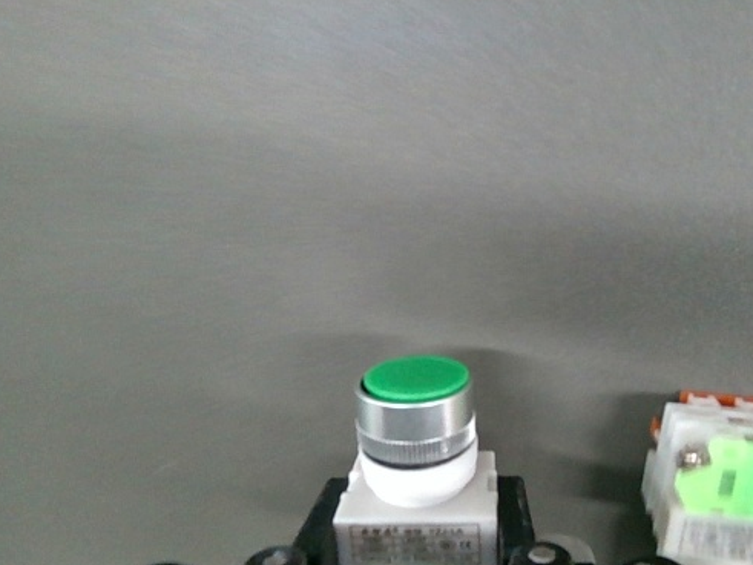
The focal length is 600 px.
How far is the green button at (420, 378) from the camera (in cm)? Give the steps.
Physical size ≈ 2.4 cm
Edge pixels: (363, 384), (469, 374)
Size in pixels = √((469 - 363)² + (384 - 374)²) = 106 px
Depth = focal length × physical size / size in pixels = 600 × 2.4 / 106 = 13.6 cm
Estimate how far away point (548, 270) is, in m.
0.16
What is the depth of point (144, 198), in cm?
16.4
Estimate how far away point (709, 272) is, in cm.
15.7
